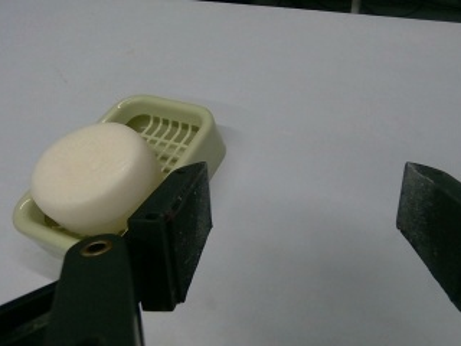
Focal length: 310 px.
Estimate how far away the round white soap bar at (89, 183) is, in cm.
16.4
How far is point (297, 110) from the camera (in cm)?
25.9
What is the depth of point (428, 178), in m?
0.087
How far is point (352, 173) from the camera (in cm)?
21.7
